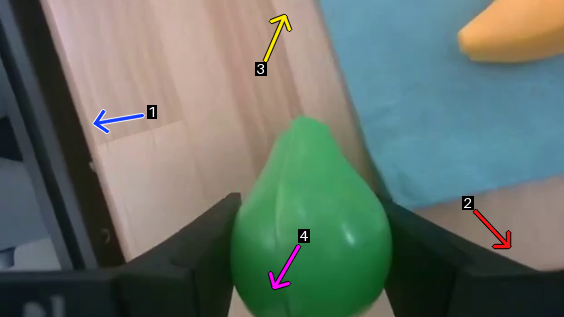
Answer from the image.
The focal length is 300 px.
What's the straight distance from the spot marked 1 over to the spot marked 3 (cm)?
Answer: 9.0 centimeters
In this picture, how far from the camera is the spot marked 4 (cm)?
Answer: 7.0 centimeters
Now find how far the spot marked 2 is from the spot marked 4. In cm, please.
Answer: 9.0 centimeters
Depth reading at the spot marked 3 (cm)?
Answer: 10.6 centimeters
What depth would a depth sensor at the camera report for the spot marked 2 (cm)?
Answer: 10.4 centimeters
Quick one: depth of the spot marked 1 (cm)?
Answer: 12.4 centimeters
